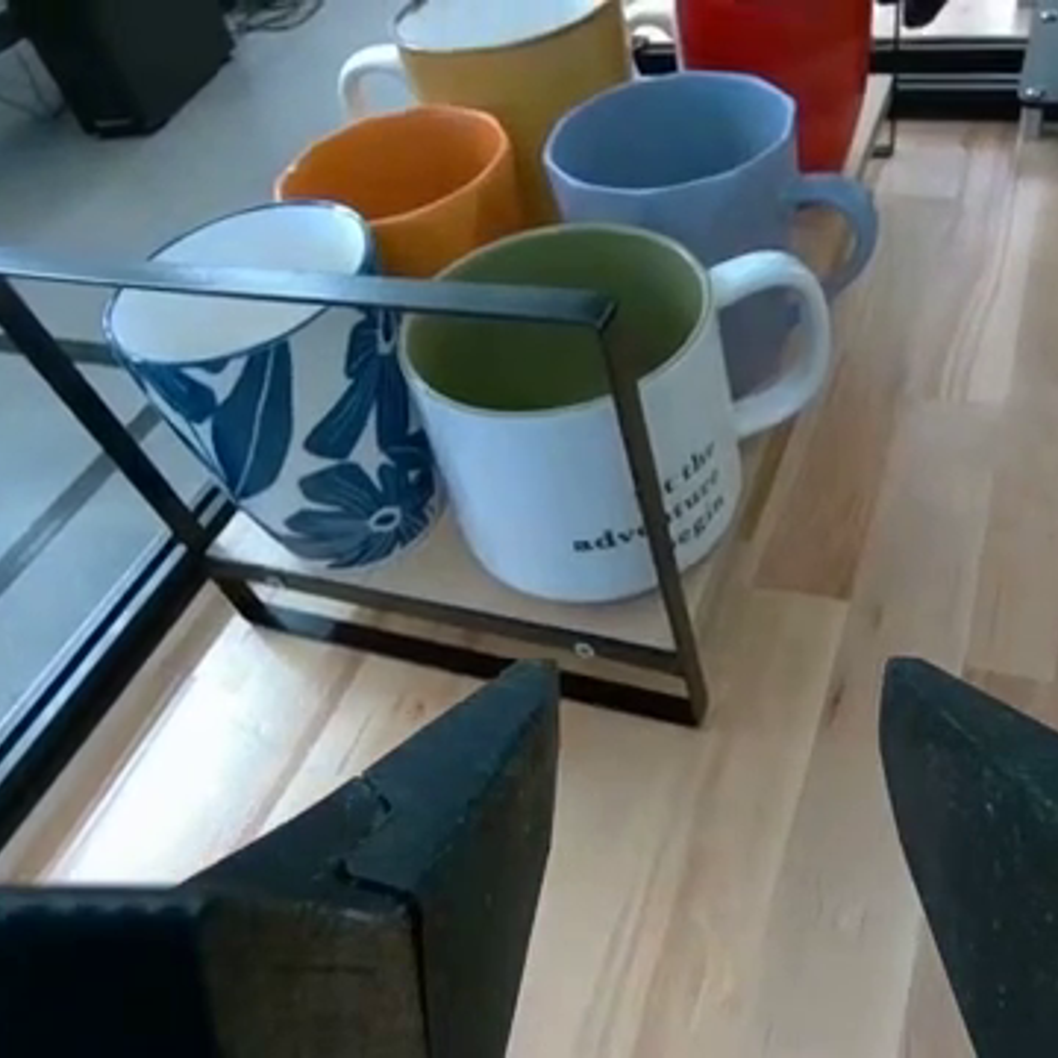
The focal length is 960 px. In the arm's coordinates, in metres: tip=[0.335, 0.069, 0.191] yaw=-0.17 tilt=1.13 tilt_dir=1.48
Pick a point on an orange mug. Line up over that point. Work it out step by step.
Orange mug: pixel (415, 166)
Spot straight below the gripper: below the image
Error right in the image ≈ -0.112 m
Error up in the image ≈ 0.304 m
Image right, in the arm's axes = (cos(yaw), sin(yaw)) = (cos(-0.17), sin(-0.17)) = (0.986, -0.169)
Image up, in the arm's axes = (-sin(yaw), cos(yaw)) = (0.169, 0.986)
Move = error right * image right + error up * image up = -0.112 * (0.986, -0.169) + 0.304 * (0.169, 0.986) = (-0.059, 0.319) m
Goal = tip + move = (0.335, 0.069) + (-0.059, 0.319) = (0.276, 0.388) m
Length of the move = sqrt((-0.059)^2 + 0.319^2) = 0.324 m
Lined up to begin with (within 0.02 m)? 0.324 >= 0.02, so no
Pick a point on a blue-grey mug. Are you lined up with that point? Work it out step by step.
Blue-grey mug: pixel (671, 157)
Spot straight below the gripper: below the image
Error right in the image ≈ -0.012 m
Error up in the image ≈ 0.295 m
Image right, in the arm's axes = (cos(yaw), sin(yaw)) = (cos(-0.17), sin(-0.17)) = (0.986, -0.169)
Image up, in the arm's axes = (-sin(yaw), cos(yaw)) = (0.169, 0.986)
Move = error right * image right + error up * image up = -0.012 * (0.986, -0.169) + 0.295 * (0.169, 0.986) = (0.038, 0.293) m
Goal = tip + move = (0.335, 0.069) + (0.038, 0.293) = (0.373, 0.362) m
Length of the move = sqrt(0.038^2 + 0.293^2) = 0.295 m
Lined up (within 0.02 m)? 0.295 >= 0.02, so no
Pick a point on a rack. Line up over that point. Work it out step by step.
Rack: pixel (436, 592)
Spot straight below the gripper: below the image
Error right in the image ≈ -0.109 m
Error up in the image ≈ 0.156 m
Image right, in the arm's axes = (cos(yaw), sin(yaw)) = (cos(-0.17), sin(-0.17)) = (0.986, -0.169)
Image up, in the arm's axes = (-sin(yaw), cos(yaw)) = (0.169, 0.986)
Move = error right * image right + error up * image up = -0.109 * (0.986, -0.169) + 0.156 * (0.169, 0.986) = (-0.081, 0.172) m
Goal = tip + move = (0.335, 0.069) + (-0.081, 0.172) = (0.254, 0.241) m
Length of the move = sqrt((-0.081)^2 + 0.172^2) = 0.190 m
Lined up to begin with (within 0.02 m)? 0.190 >= 0.02, so no
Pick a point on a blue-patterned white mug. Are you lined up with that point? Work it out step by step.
Blue-patterned white mug: pixel (271, 380)
Spot straight below the gripper: below the image
Error right in the image ≈ -0.128 m
Error up in the image ≈ 0.160 m
Image right, in the arm's axes = (cos(yaw), sin(yaw)) = (cos(-0.17), sin(-0.17)) = (0.986, -0.169)
Image up, in the arm's axes = (-sin(yaw), cos(yaw)) = (0.169, 0.986)
Move = error right * image right + error up * image up = -0.128 * (0.986, -0.169) + 0.160 * (0.169, 0.986) = (-0.099, 0.179) m
Goal = tip + move = (0.335, 0.069) + (-0.099, 0.179) = (0.236, 0.248) m
Length of the move = sqrt((-0.099)^2 + 0.179^2) = 0.205 m
Lined up (within 0.02 m)? 0.205 >= 0.02, so no
